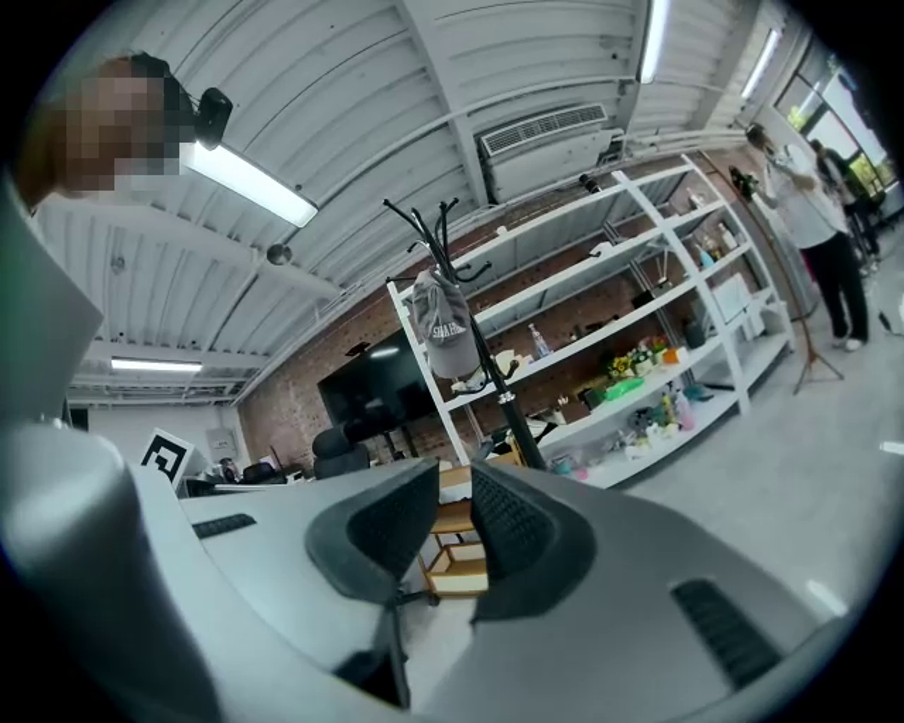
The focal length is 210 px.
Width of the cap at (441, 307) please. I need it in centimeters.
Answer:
Looks like 12.5 cm.
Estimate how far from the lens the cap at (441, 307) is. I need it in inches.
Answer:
It's about 19.5 in away.
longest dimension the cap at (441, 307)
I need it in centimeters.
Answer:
Around 26.5 cm, longest side.
